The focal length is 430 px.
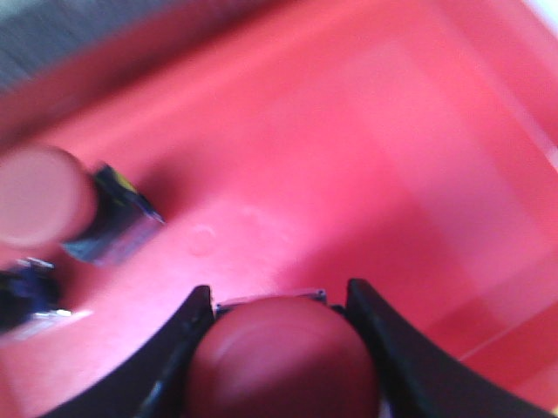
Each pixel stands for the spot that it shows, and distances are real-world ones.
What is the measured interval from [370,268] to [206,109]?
0.115m

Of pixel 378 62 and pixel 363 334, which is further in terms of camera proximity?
pixel 378 62

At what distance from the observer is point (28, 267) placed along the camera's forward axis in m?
0.195

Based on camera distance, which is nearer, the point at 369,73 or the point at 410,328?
the point at 410,328

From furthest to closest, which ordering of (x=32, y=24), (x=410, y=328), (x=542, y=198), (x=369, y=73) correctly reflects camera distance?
(x=369, y=73), (x=542, y=198), (x=32, y=24), (x=410, y=328)

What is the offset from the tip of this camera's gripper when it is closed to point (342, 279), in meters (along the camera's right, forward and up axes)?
(0.027, 0.079, -0.005)

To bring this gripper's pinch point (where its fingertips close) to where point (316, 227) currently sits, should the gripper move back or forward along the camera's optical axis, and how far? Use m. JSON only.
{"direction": "forward", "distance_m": 0.086}

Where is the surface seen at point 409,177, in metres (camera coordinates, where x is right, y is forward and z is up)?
(0.062, 0.207, 0.011)

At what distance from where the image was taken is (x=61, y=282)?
0.205 metres

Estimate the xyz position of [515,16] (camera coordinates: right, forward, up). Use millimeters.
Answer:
(121, 223, 95)

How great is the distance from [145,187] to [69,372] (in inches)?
3.57

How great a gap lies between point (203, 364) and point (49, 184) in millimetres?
99

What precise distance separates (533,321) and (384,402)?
0.140 metres

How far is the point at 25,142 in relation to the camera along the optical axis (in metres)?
0.224

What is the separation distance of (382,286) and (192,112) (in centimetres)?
12.8

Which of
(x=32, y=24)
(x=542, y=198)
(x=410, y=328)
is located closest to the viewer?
(x=410, y=328)

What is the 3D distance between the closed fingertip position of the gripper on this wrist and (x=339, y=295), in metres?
0.083

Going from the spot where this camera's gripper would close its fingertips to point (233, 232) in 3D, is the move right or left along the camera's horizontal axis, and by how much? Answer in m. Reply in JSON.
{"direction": "left", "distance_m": 0.024}

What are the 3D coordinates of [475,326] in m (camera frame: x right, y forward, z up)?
(0.084, 0.188, -0.055)

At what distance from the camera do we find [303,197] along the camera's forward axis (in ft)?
0.681

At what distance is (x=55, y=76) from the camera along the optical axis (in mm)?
212

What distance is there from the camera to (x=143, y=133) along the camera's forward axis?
0.722 feet

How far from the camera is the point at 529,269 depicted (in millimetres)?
192

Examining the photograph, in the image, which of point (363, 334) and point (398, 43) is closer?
point (363, 334)

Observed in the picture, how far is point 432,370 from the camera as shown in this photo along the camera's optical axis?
0.072 m

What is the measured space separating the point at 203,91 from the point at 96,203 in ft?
0.272

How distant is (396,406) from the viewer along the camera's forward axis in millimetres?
73
